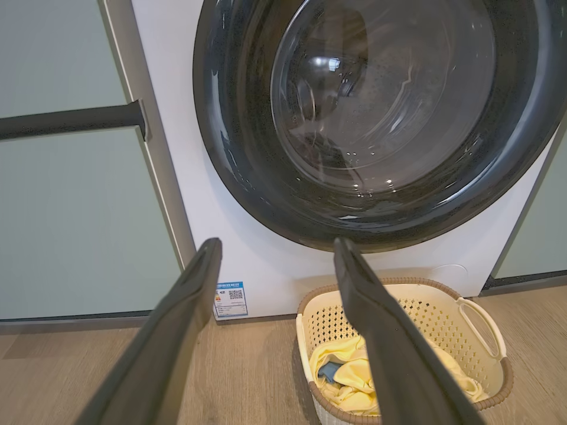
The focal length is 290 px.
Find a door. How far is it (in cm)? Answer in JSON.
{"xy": [234, 148], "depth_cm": 38.6}
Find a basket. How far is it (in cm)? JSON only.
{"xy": [433, 301], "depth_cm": 53.4}
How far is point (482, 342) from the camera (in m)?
0.438
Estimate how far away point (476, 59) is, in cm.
37.6
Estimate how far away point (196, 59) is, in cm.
32.6
